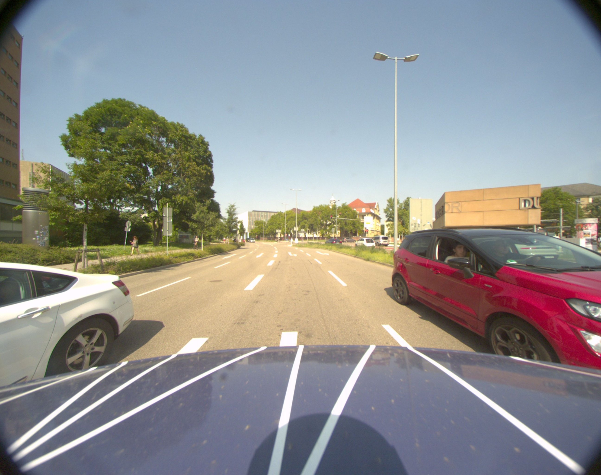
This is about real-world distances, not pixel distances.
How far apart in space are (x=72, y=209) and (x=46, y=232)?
6.49m

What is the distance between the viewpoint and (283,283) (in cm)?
792

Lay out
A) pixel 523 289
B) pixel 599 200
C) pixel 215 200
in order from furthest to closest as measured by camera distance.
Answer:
pixel 599 200 > pixel 215 200 > pixel 523 289

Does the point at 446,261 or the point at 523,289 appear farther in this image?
the point at 446,261

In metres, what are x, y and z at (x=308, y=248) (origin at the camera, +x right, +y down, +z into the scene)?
(1.00, 1.22, 31.13)

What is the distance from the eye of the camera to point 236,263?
14.9 m

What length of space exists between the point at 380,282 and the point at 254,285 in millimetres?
4557

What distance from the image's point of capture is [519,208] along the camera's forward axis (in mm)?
25243

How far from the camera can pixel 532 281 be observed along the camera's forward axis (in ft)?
7.70

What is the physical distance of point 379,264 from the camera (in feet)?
37.4

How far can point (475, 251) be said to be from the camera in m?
3.06

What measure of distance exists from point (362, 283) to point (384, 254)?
26.9ft

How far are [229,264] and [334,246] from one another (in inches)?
552

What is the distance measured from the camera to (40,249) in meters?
11.8

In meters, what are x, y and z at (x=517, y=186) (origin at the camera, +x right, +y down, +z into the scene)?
(25.79, -6.36, 25.26)

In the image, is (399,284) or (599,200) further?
(599,200)

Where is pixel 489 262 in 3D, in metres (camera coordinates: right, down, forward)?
(3.20, 0.38, 3.59)

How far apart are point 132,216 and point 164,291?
2347 centimetres

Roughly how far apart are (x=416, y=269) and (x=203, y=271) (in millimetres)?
10872

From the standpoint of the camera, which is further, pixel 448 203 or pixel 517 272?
pixel 448 203

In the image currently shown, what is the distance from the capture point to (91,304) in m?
2.57

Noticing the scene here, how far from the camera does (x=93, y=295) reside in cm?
272

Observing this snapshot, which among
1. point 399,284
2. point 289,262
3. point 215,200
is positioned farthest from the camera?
point 215,200
